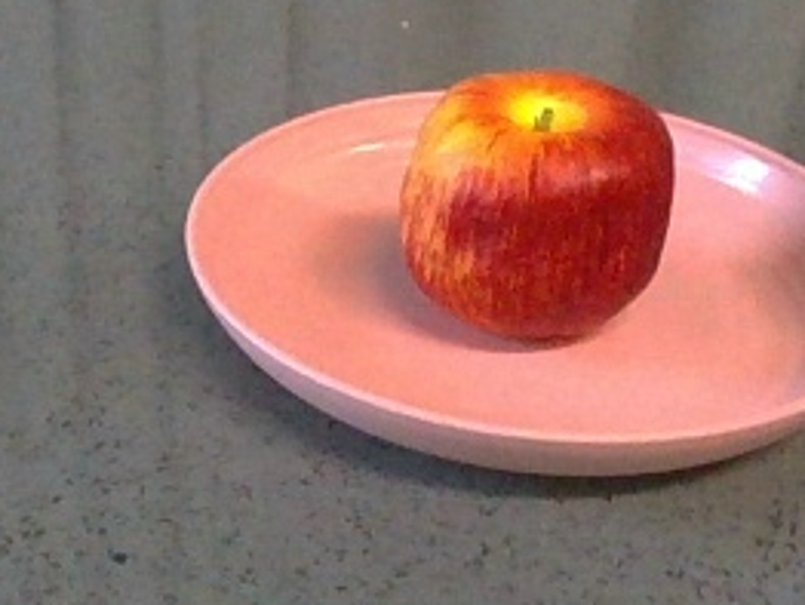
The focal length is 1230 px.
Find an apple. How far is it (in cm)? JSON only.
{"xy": [536, 204], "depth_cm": 29.4}
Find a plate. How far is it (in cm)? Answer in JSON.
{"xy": [305, 281], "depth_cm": 35.5}
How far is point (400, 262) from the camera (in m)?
0.368
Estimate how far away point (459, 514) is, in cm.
27.8
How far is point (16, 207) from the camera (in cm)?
41.5
